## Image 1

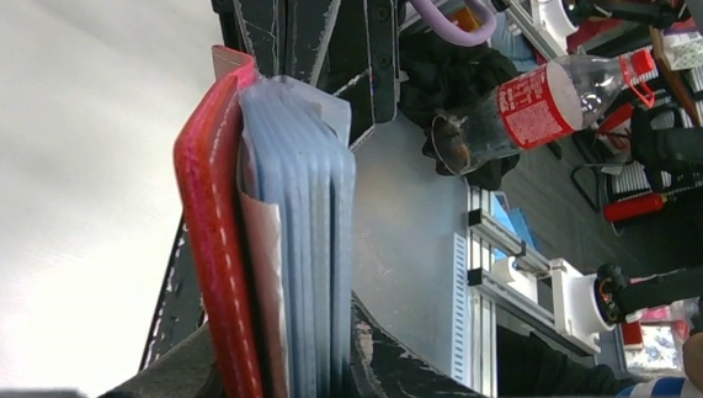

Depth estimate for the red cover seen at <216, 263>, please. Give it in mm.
71 millimeters.

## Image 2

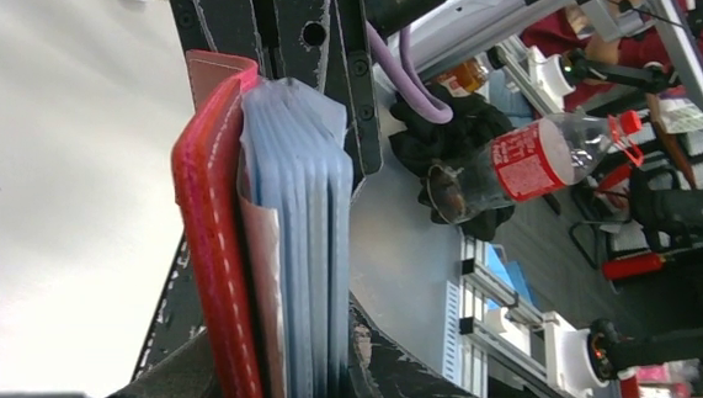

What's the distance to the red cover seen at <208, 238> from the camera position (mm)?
65 millimeters.

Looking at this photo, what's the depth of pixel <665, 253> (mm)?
4071 millimeters.

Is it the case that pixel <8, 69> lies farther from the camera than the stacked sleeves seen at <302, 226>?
Yes.

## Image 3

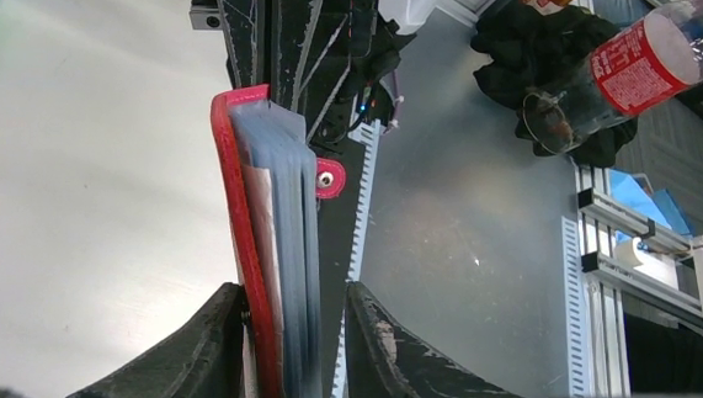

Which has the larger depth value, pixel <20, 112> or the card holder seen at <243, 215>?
Pixel <20, 112>.

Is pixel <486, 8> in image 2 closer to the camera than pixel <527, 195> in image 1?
Yes.

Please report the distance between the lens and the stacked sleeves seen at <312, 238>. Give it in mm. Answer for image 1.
77 millimeters.

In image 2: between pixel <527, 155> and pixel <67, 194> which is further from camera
Pixel <527, 155>.

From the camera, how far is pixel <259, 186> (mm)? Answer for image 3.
117 millimeters.

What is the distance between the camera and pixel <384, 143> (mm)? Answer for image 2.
901 millimeters.

